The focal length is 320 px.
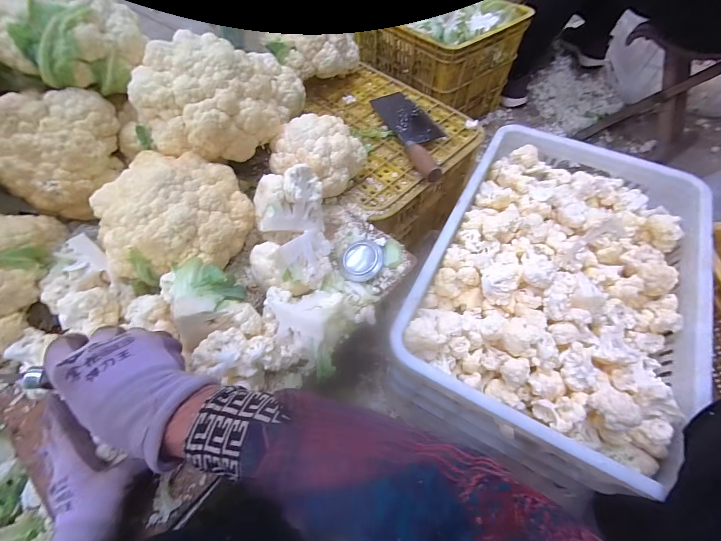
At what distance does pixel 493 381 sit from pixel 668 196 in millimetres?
476

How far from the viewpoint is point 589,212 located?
1.722 ft

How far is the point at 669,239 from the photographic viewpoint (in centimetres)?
49.8

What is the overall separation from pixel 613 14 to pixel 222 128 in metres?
1.615

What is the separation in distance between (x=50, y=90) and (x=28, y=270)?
0.251m

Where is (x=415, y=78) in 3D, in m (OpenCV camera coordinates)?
(0.164, -0.574, 0.965)

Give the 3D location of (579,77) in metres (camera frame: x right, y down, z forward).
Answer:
(0.870, -0.767, 1.283)

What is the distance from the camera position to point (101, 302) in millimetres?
376

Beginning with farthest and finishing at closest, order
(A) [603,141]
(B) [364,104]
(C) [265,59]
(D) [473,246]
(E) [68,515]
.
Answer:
(A) [603,141] > (B) [364,104] > (C) [265,59] > (D) [473,246] > (E) [68,515]

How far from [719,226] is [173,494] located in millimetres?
871

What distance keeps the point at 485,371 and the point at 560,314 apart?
129 mm

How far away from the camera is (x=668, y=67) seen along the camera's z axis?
0.900m

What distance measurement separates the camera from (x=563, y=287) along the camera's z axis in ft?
1.538

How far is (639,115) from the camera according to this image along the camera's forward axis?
114.5 centimetres

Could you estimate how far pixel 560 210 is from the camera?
54.2 centimetres

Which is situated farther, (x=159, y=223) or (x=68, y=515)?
(x=159, y=223)

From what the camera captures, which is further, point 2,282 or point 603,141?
point 603,141

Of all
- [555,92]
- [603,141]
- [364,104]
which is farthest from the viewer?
[555,92]

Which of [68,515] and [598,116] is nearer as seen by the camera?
[68,515]

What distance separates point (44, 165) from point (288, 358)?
403 millimetres

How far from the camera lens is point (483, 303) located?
19.06 inches

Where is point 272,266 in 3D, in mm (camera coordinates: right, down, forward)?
(-110, -5, 401)

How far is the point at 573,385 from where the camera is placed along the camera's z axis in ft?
1.282
